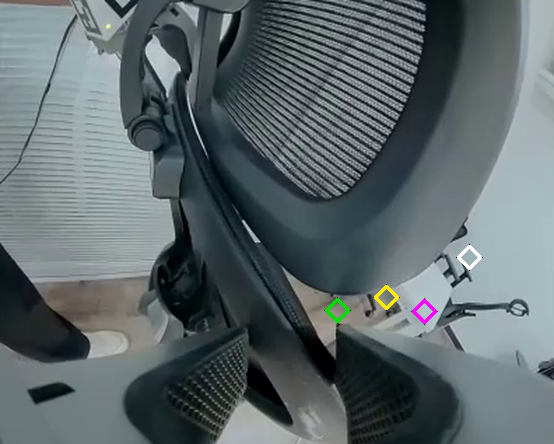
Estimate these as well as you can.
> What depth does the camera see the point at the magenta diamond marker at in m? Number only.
0.66
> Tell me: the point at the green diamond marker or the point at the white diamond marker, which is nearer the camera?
point at the green diamond marker
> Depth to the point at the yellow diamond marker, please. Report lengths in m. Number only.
1.84
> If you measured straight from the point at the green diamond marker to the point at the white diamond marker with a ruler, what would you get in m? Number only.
1.74
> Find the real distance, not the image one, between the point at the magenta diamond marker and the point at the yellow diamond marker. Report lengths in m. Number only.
1.35
